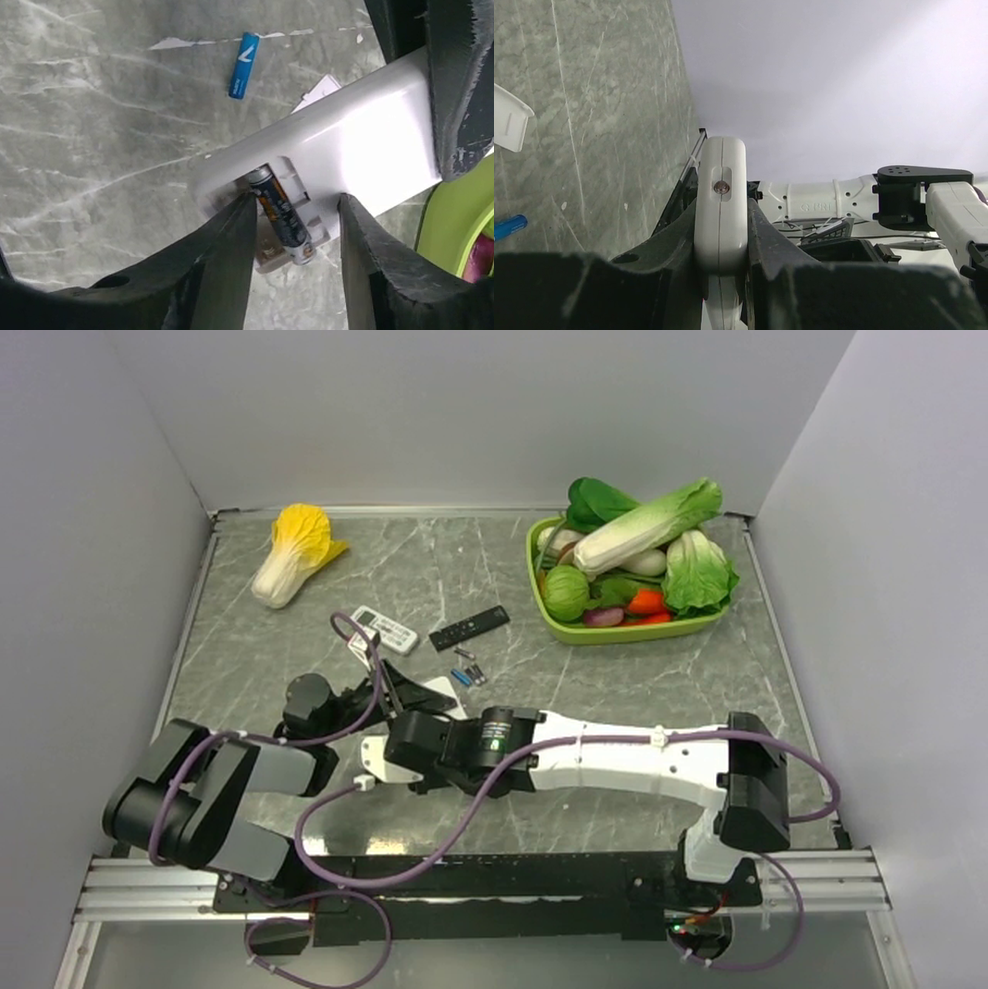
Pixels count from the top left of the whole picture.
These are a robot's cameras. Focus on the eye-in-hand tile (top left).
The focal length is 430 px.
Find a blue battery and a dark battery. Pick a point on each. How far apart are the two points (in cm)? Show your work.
Blue battery: at (242, 66), depth ~ 27.4 cm
Dark battery: at (281, 214), depth ~ 14.3 cm
Difference across the image ~ 8.3 cm
Depth difference = 27.4 - 14.3 = 13.1 cm
Total distance = sqrt(difference across the image**2 + depth difference**2) = sqrt(8.3**2 + 13.1**2) = 15.5 cm
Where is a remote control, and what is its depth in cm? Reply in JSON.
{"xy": [373, 147], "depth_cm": 14.1}
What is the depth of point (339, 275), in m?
0.465
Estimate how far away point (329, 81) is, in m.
0.327
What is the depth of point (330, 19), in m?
0.301
